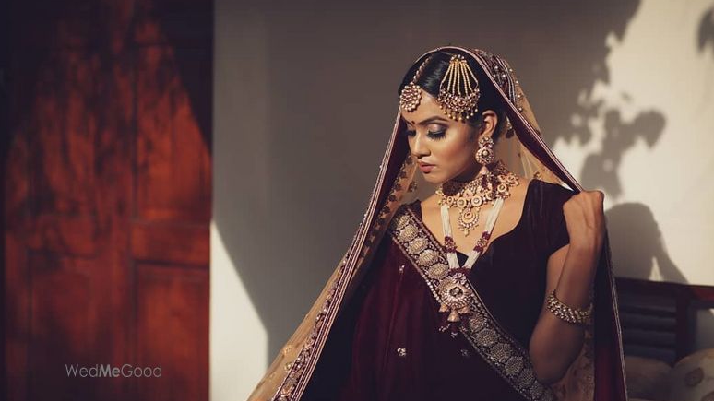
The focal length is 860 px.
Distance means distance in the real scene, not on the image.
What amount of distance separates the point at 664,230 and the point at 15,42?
3654mm

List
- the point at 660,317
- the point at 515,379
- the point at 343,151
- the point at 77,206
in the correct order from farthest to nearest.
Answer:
the point at 77,206
the point at 343,151
the point at 660,317
the point at 515,379

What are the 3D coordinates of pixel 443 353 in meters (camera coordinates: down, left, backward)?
(0.38, -0.21, -2.09)

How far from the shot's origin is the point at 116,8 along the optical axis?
168 inches

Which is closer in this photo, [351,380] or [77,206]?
[351,380]

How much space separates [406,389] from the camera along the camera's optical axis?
7.00ft

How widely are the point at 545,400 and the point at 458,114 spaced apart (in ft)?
2.38

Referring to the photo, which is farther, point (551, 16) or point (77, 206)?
point (77, 206)

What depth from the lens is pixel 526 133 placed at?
6.96 ft

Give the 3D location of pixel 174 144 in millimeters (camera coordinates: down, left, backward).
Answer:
(-268, 867, -4075)

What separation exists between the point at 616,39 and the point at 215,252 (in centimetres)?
190

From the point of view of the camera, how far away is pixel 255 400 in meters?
2.33

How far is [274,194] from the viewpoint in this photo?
3.66 m

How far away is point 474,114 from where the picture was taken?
83.2 inches

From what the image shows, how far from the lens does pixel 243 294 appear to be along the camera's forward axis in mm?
3740

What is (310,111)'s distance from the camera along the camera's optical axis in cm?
361

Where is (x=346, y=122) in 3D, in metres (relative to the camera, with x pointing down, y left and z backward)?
(-0.33, 0.04, -3.55)

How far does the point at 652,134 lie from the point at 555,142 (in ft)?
1.14

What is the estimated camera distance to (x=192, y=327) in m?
4.02

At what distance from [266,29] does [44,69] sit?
1685 millimetres

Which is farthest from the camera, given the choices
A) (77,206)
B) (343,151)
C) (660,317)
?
(77,206)

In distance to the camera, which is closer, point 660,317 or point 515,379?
point 515,379

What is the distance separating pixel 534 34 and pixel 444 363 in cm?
152
